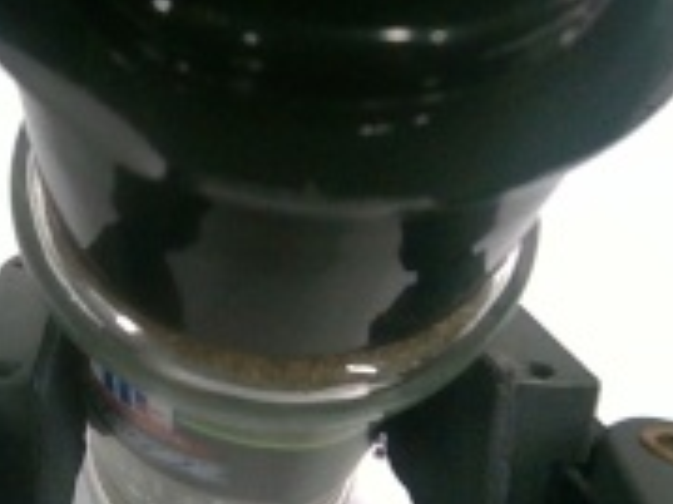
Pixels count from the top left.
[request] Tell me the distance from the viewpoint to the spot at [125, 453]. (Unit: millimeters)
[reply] 75 millimetres.
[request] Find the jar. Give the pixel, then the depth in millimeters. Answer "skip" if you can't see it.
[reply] [219, 464], 66 millimetres
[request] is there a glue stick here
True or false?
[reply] False.
